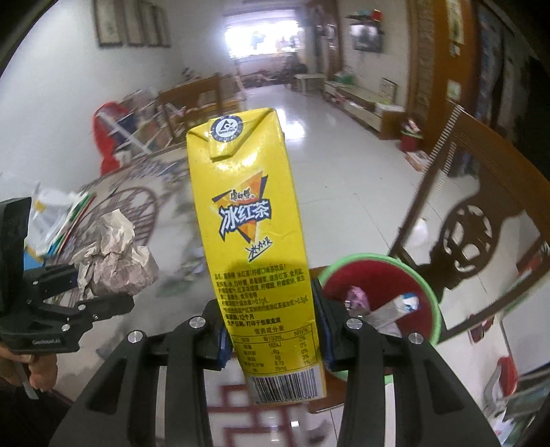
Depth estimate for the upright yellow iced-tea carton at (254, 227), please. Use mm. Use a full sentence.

The estimated depth of the upright yellow iced-tea carton at (254, 227) from the camera is 71 mm.

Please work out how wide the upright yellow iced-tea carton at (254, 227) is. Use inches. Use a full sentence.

The true width of the upright yellow iced-tea carton at (254, 227) is 1.4 in.

